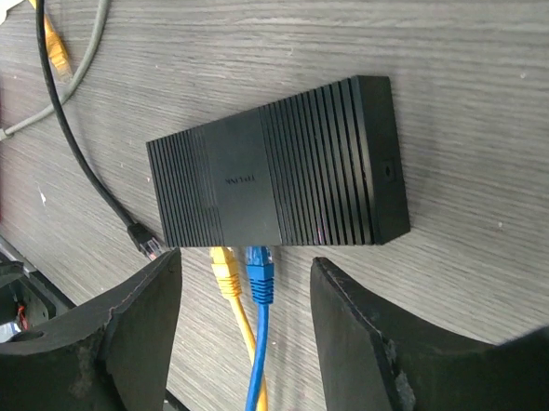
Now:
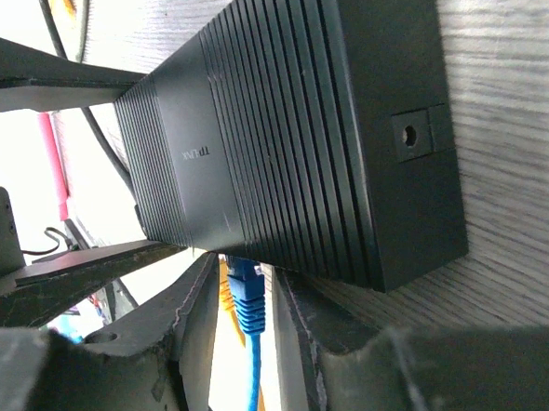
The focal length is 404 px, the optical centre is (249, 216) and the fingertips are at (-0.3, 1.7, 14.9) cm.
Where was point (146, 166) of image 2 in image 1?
[179, 191]
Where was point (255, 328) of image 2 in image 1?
[268, 300]
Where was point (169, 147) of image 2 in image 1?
[211, 176]
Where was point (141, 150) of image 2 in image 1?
[177, 179]
